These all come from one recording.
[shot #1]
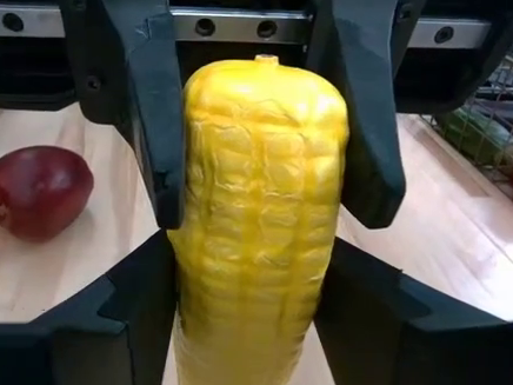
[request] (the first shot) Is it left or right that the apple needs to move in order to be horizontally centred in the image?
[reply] Right
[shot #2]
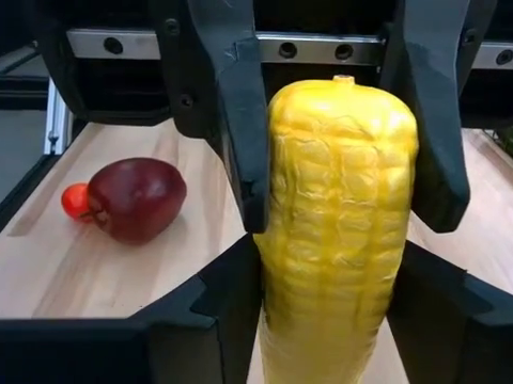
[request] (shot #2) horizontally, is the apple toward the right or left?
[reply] Left
